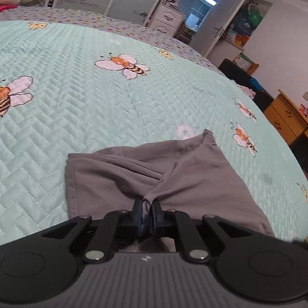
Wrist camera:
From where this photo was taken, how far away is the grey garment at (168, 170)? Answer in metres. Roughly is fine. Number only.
0.21
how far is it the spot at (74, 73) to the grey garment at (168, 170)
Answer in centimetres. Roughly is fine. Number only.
27
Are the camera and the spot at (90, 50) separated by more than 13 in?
yes
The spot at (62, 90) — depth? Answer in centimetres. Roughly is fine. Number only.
25
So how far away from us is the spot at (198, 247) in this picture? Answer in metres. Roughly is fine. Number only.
0.06
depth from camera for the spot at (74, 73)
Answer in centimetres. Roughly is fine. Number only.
30
